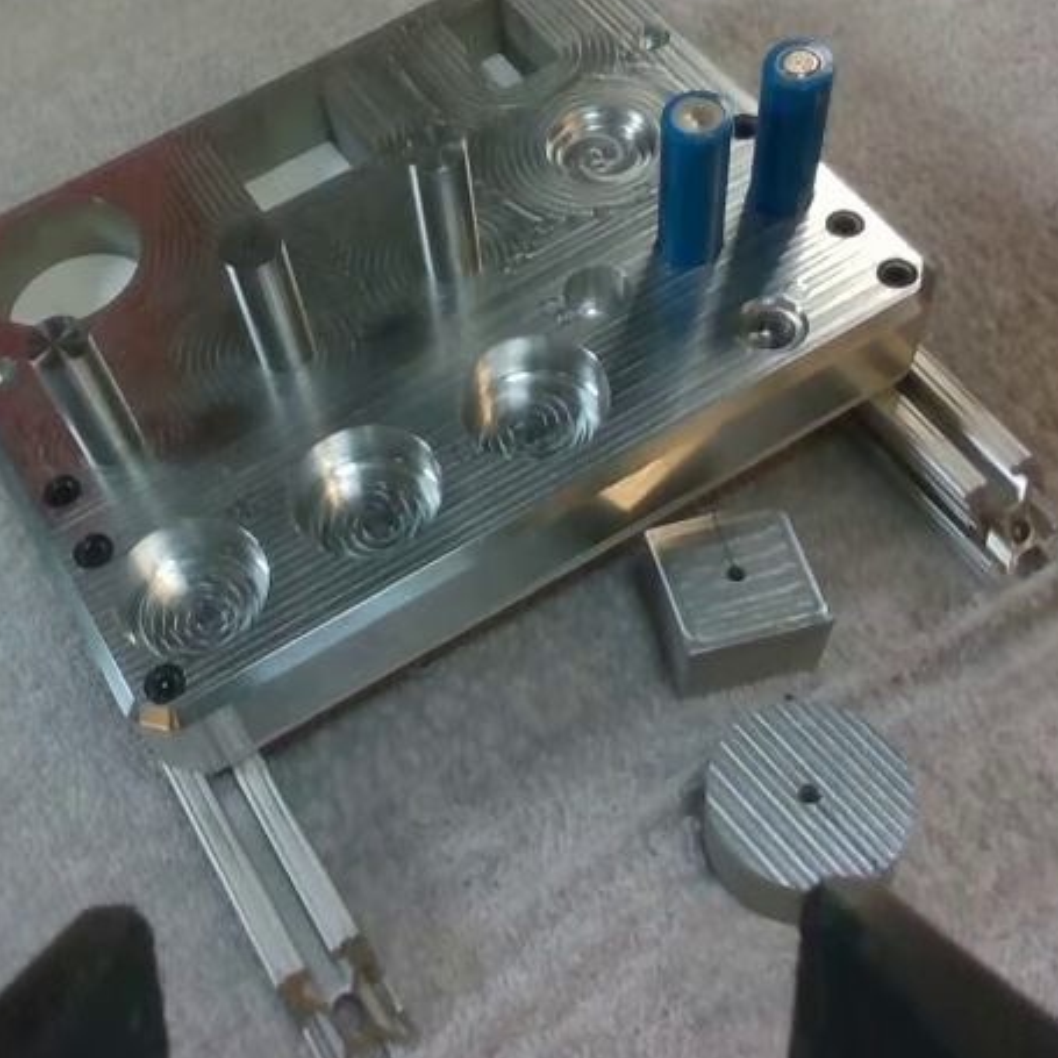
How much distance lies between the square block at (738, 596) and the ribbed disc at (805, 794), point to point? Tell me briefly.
Roughly 2.2 inches in a straight line.
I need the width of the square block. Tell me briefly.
About 1.7 inches.
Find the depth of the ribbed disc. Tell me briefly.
Roughly 13.7 inches from the viewpoint.
